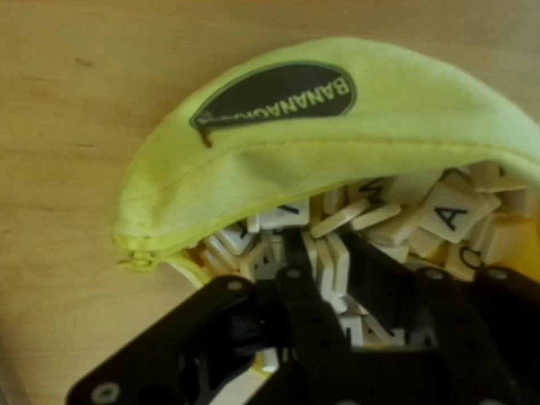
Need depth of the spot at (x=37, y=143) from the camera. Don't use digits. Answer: six inches
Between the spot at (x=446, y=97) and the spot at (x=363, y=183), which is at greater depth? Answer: the spot at (x=363, y=183)
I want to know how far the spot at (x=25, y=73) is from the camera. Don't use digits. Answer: six inches
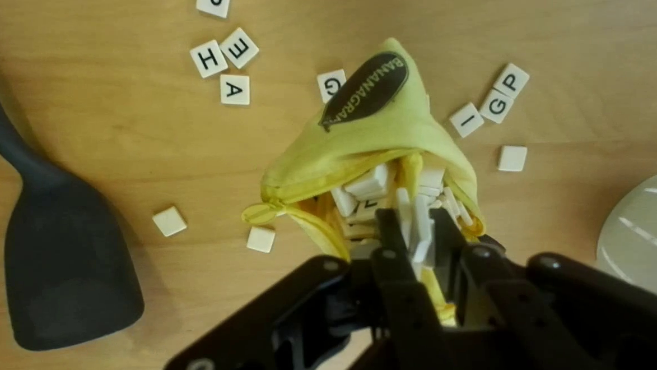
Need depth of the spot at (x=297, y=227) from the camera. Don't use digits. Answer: thirteen inches
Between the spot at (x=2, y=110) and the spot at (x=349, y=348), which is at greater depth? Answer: the spot at (x=349, y=348)
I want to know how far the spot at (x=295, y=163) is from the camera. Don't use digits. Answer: six inches
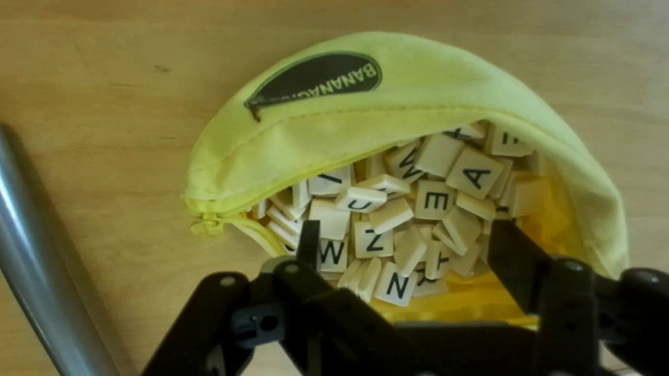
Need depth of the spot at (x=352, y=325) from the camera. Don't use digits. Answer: three inches
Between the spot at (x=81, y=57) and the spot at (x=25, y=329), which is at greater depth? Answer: the spot at (x=25, y=329)
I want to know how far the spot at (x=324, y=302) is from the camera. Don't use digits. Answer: four inches
